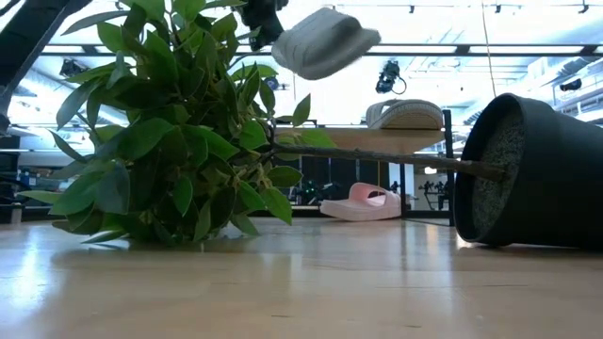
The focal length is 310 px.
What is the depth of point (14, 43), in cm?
40.5
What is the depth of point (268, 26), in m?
0.564
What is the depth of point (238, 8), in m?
0.585
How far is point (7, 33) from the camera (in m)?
0.401
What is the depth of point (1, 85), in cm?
39.5
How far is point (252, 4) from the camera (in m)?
0.564
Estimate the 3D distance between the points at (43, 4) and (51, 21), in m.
0.023
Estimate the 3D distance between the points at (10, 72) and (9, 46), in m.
0.034
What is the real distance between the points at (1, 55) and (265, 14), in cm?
39.1
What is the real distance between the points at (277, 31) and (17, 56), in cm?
38.3
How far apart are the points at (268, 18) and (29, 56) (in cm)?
36.7
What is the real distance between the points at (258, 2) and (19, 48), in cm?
35.9
